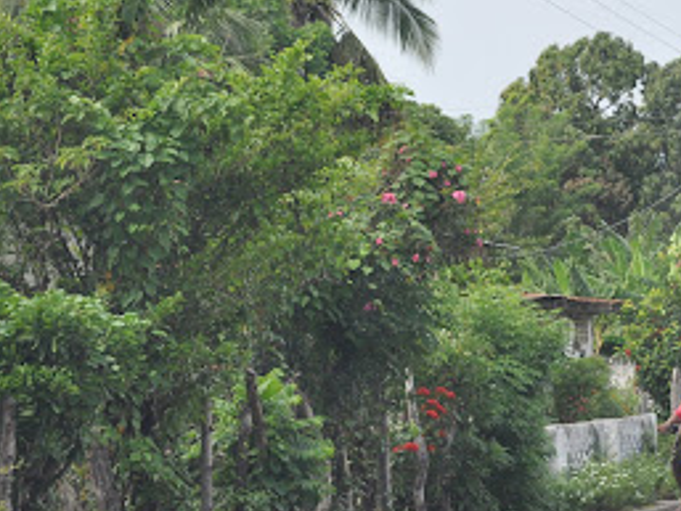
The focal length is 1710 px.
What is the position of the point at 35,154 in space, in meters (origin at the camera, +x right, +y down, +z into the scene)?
(-2.17, -0.72, 12.28)

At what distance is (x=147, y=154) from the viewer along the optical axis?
11873 mm

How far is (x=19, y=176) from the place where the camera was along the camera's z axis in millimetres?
11798

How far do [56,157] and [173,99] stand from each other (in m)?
0.92

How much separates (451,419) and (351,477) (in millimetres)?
2013

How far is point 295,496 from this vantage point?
14.7 meters

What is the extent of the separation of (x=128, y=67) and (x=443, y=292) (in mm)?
4700

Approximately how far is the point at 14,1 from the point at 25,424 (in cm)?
1113

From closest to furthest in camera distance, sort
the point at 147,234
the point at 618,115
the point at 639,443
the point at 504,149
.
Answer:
1. the point at 147,234
2. the point at 639,443
3. the point at 504,149
4. the point at 618,115

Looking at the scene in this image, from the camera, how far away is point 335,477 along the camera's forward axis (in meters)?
16.0

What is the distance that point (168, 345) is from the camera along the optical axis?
12.2 m

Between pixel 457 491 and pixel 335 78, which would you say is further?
pixel 457 491

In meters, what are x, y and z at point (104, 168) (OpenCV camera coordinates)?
(-1.67, -0.62, 12.15)

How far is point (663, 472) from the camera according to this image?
84.0 feet

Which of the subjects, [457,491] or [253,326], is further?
[457,491]

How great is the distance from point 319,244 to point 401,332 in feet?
8.12

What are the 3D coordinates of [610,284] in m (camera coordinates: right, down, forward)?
(6.39, 0.69, 40.14)

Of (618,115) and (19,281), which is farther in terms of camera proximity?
(618,115)

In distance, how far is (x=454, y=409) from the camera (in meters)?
17.9

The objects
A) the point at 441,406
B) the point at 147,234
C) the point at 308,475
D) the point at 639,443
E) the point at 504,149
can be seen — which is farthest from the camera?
the point at 504,149

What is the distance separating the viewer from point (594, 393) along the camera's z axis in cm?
2729

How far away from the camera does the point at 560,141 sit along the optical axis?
199ft

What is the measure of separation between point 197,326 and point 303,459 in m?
2.26
